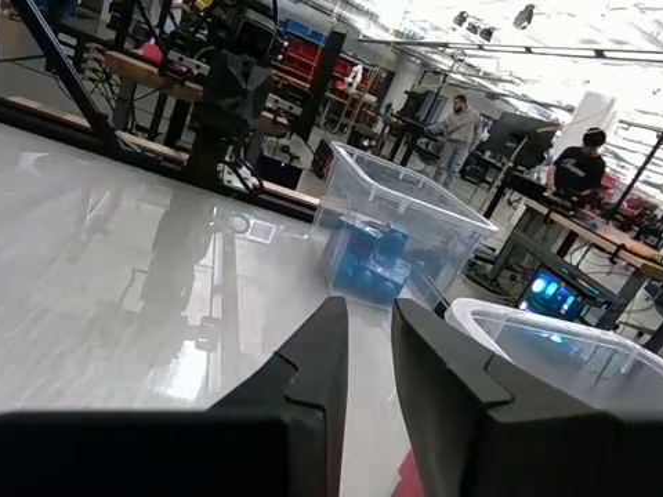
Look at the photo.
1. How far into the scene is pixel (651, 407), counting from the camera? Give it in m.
about 0.3 m
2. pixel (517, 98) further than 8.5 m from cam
no
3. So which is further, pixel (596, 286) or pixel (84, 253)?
pixel (596, 286)
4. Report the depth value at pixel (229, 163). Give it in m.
about 0.7 m
